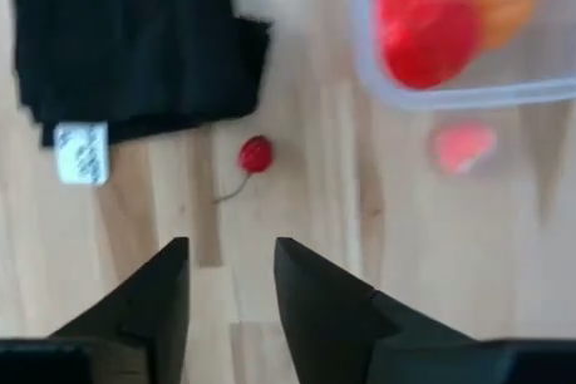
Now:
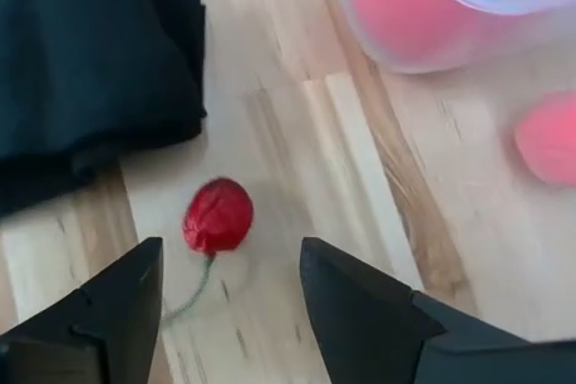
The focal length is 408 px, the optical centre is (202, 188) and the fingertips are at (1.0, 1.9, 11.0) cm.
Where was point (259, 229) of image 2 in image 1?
[277, 164]
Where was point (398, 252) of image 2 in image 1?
[349, 191]
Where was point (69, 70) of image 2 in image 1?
[193, 75]
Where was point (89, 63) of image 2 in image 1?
[202, 74]
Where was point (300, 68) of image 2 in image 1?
[321, 77]
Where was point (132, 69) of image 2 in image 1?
[222, 80]
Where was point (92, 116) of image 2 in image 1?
[199, 101]
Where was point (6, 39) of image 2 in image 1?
[161, 46]
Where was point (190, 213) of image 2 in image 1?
[242, 151]
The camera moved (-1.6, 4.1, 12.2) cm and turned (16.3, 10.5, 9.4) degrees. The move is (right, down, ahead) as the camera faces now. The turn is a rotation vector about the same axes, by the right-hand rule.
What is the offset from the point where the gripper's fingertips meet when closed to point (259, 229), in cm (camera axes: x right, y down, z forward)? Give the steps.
In image 1: (277, 164)
Lens distortion: small
With the camera's turn undone = (277, 164) rotated by (-16.3, -10.5, -9.4) degrees = (207, 275)
Shift in x = 207 − 259 = -52 px
Pixels from centre = 207 − 202 = 5 px
Depth = (focal length × move right − pixels from centre × move ahead) ÷ shift = (408 × (-1.6) − 5 × 12.2) ÷ (-52) = (-652.8 − 61) ÷ (-52) = -713.8 ÷ (-52) = 13.7 cm
Right of the camera = (x − centre x) × depth ÷ focal length = (259 − 202) × 13.7 ÷ 408 = 1.9 cm
Down from the camera = (y − centre y) × depth ÷ focal length = (229 − 188) × 13.7 ÷ 408 = 1.4 cm
From the fingertips = (right, down, depth) − fingertips = (1.9, 1.4, 13.7) − (1.0, 1.9, 11.0) = (0.9, -0.5, 2.7) cm
Would closing now pinch that exact spot? no
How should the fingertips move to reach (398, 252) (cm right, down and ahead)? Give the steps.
In image 1: (349, 191)
Lens distortion: small
With the camera's turn undone = (349, 191) rotated by (-16.3, -10.5, -9.4) degrees = (280, 289)
Shift in x = 280 − 398 = -118 px
Pixels from centre = 280 − 202 = 78 px
Depth = (focal length × move right − pixels from centre × move ahead) ÷ shift = (408 × (-1.6) − 78 × 12.2) ÷ (-118) = (-652.8 − 951.6) ÷ (-118) = -1604.4 ÷ (-118) = 13.6 cm
Right of the camera = (x − centre x) × depth ÷ focal length = (398 − 202) × 13.6 ÷ 408 = 6.5 cm
Down from the camera = (y − centre y) × depth ÷ focal length = (252 − 188) × 13.6 ÷ 408 = 2.1 cm
From the fingertips = (right, down, depth) − fingertips = (6.5, 2.1, 13.6) − (1.0, 1.9, 11.0) = (5.5, 0.2, 2.6) cm
Would closing now pinch that exact spot? no
